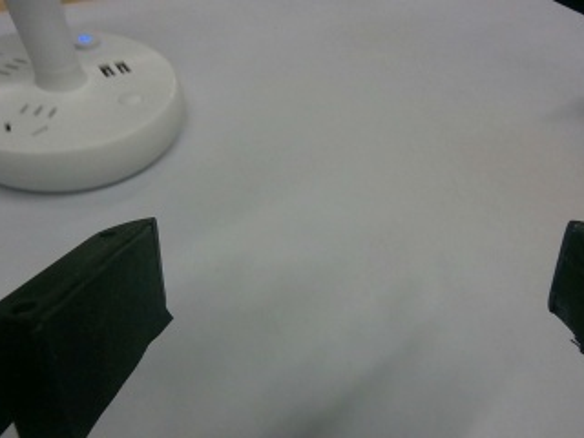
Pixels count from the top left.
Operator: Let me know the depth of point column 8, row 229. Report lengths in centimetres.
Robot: 18.4 centimetres
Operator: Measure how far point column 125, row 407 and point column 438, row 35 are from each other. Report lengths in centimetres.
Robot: 40.7 centimetres
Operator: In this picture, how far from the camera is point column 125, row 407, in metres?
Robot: 0.143 metres
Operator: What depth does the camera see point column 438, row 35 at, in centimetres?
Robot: 38.7 centimetres
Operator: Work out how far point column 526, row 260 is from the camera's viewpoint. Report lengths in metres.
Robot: 0.211 metres
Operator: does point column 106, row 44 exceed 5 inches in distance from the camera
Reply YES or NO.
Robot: YES
